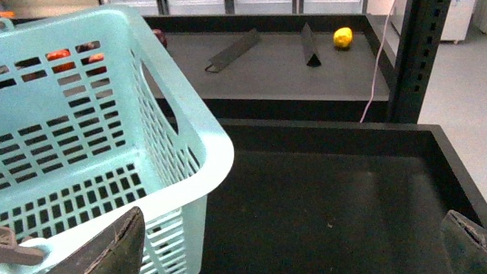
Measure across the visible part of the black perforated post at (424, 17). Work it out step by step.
True size ≈ 7.4 cm
Opposite edges: (405, 12), (444, 23)
Apparent size = √((444 - 405)² + (23 - 12)²) = 41 px
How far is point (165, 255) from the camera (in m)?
0.280
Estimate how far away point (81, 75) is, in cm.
39.8
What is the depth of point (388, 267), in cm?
56.1
